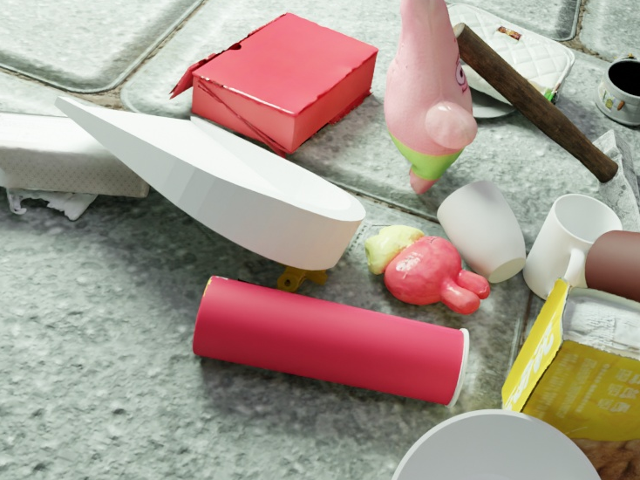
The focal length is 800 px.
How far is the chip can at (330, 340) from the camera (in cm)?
67.7
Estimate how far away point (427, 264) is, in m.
0.76
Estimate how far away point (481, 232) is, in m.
0.80
